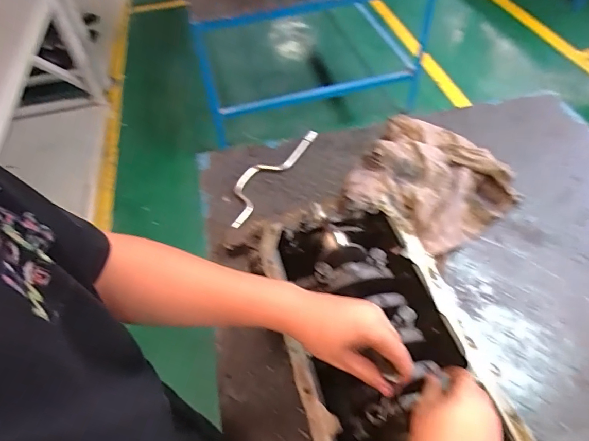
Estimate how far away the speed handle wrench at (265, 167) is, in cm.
108.1
